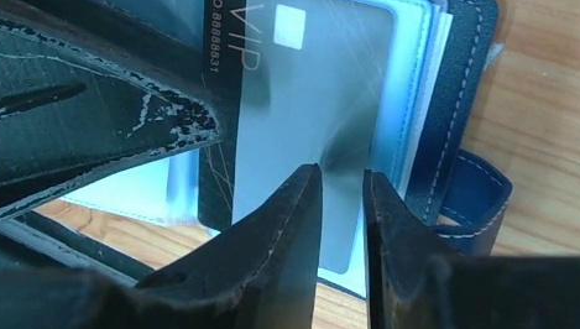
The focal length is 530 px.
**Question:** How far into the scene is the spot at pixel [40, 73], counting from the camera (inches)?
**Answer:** The z-distance from the camera to the spot at pixel [40, 73] is 5.0 inches.

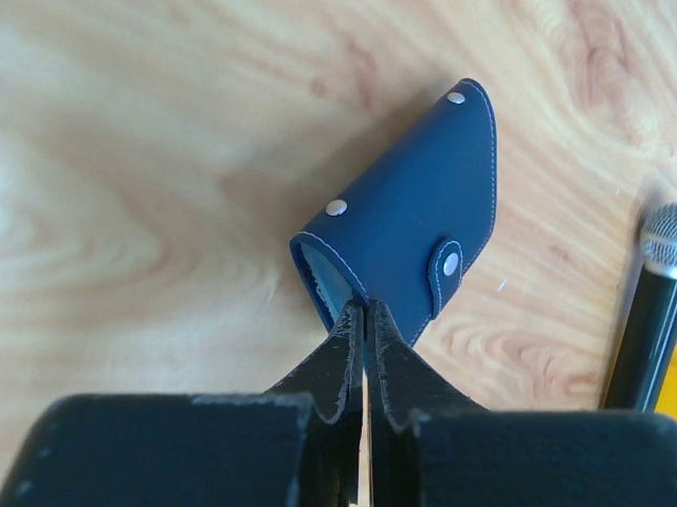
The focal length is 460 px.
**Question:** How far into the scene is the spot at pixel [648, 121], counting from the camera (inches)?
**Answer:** The z-distance from the camera to the spot at pixel [648, 121] is 11.9 inches.

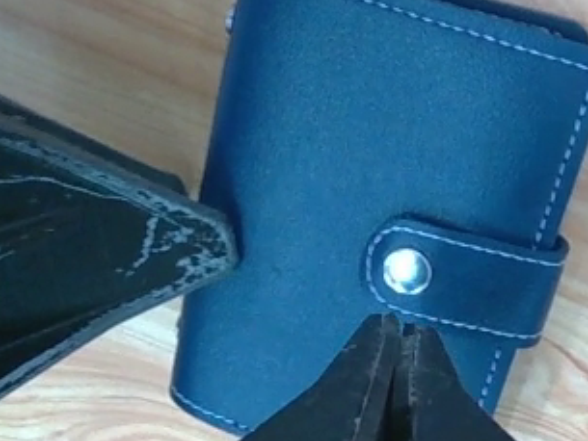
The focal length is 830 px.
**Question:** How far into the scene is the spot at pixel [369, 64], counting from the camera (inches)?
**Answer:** The z-distance from the camera to the spot at pixel [369, 64] is 6.3 inches.

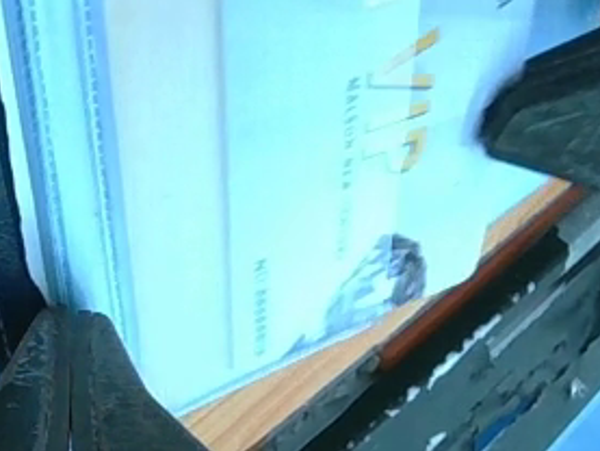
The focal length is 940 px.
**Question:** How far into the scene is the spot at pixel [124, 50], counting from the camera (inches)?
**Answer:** The z-distance from the camera to the spot at pixel [124, 50] is 4.7 inches.

